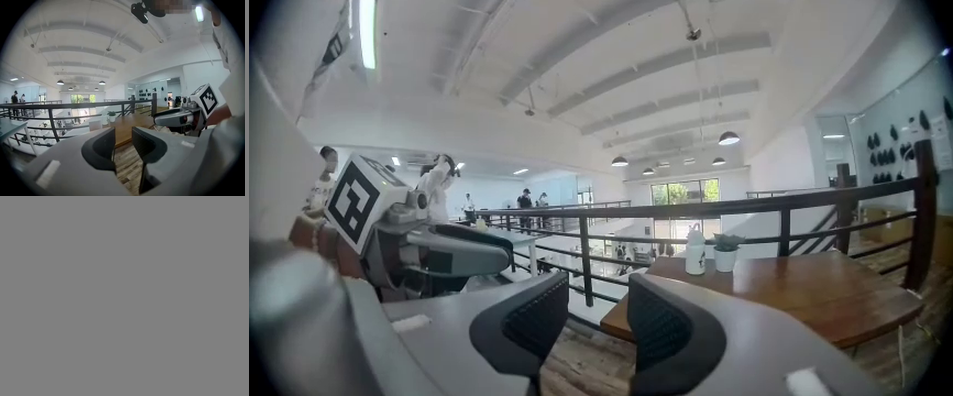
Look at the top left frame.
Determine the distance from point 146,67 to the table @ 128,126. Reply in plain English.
The estimated distance from the table @ 128,126 to point 146,67 is 9.0 ft.

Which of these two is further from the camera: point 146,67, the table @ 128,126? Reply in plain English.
Seen from the camera, of point 146,67 and the table @ 128,126 the further one is point 146,67.

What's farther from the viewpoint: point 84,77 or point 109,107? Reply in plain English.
Ranking point 84,77 and point 109,107 by depth, the farther comes out as point 84,77.

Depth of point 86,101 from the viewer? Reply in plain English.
Seen from the camera, point 86,101 lies at a depth of 19.1 ft.

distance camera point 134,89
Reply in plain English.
As far as I can tell, point 134,89 is 16.8 ft from the camera.

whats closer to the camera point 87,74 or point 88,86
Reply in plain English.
For point 87,74 versus point 88,86, closer to the camera is point 87,74.

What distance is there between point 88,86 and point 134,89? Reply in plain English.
The Euclidean distance from point 88,86 to point 134,89 measures 16.8 ft.

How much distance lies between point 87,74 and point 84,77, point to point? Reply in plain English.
Between point 87,74 and point 84,77, the distance is 2.2 ft.

